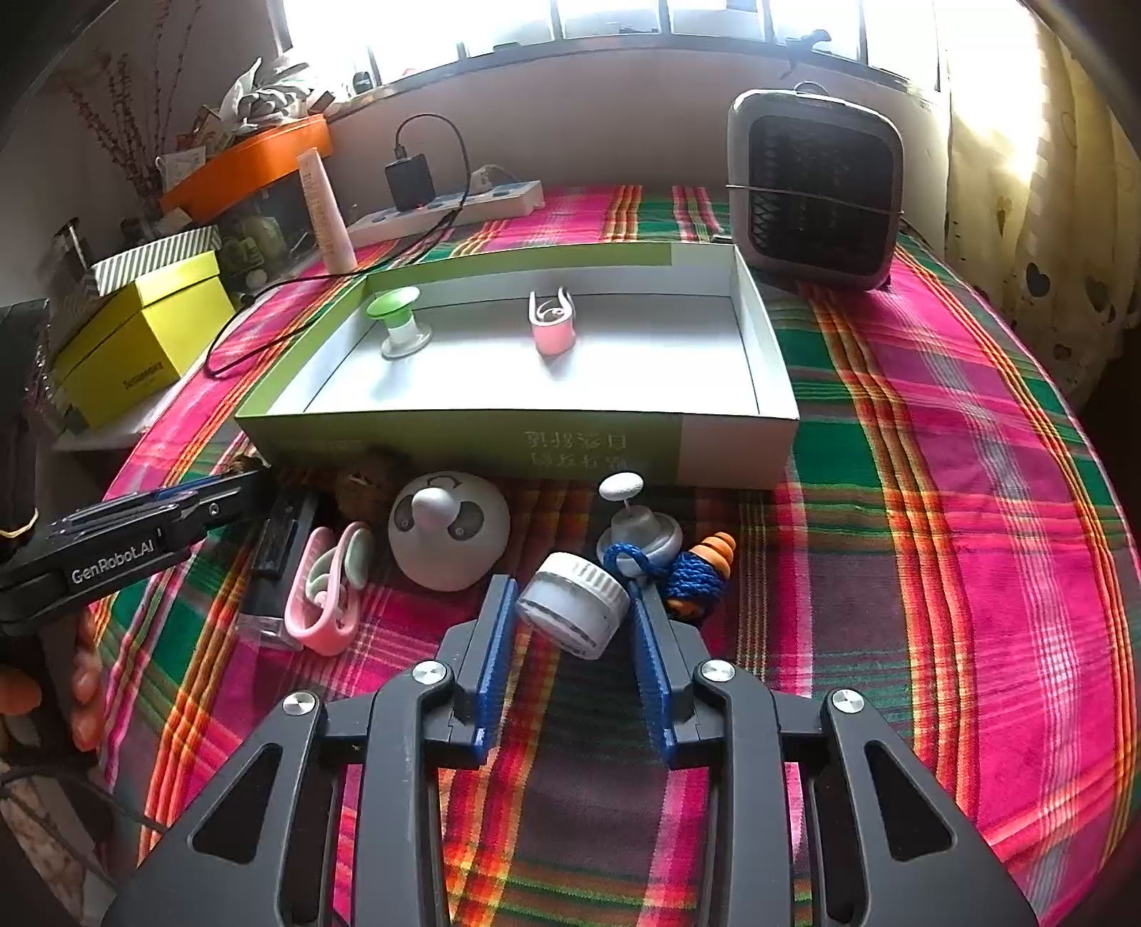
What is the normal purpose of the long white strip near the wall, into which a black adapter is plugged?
It is normally used to supply mains electricity to several devices from a single outlet.
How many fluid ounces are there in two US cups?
There are 16 US fluid ounces in two US cups.
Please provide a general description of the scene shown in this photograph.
A dark gripper with blue-lined jaws reaches over a table towards a cluster of small household objects, including a white ribbed-lid container. Behind them is a shallow open box holding two small items, and a second gripper labelled "GenRobot.AI" enters from the left. A power strip, a yellow box and a boxy appliance with a dark grille stand further back, near a bright window.
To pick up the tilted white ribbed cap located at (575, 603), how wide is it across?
That'd be about 26 mm.
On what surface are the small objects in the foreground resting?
A table covered with a multicoloured plaid cloth.
